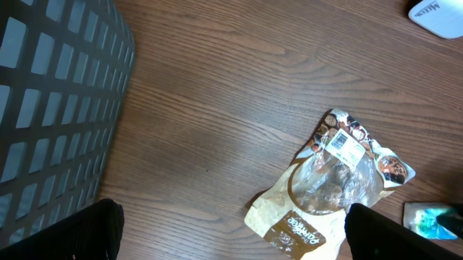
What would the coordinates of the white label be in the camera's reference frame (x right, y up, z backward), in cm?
(16.7, -2.5, -34.8)
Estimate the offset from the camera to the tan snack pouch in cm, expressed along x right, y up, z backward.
(16.5, -6.1, -34.5)
